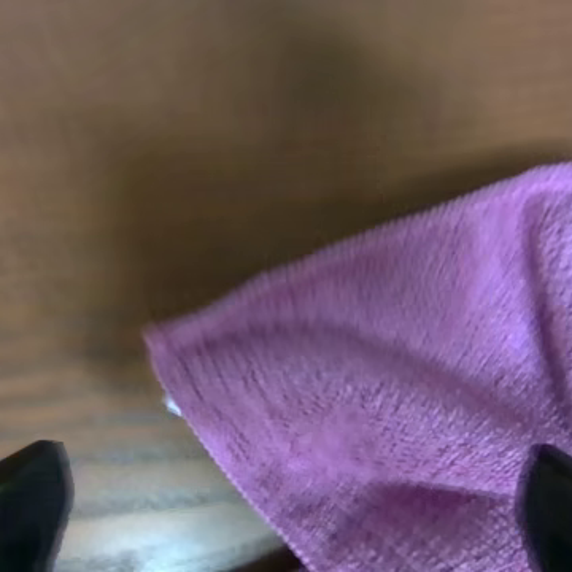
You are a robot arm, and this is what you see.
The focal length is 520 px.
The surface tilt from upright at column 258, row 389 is 88 deg.
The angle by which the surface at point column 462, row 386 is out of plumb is 59 deg.
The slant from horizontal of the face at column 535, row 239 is 61 deg.
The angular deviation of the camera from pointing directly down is 7 deg.
